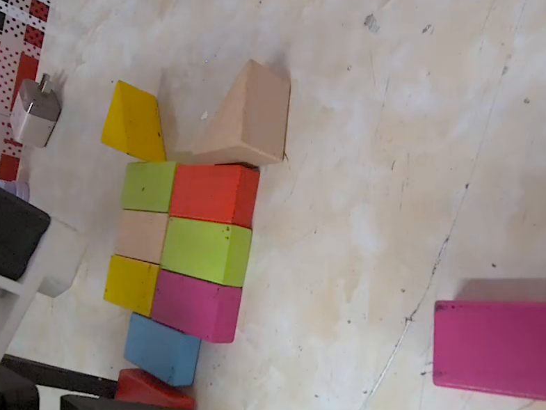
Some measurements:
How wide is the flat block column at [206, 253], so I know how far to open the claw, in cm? 3.0 centimeters.
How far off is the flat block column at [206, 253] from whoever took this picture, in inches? 10.1 inches.
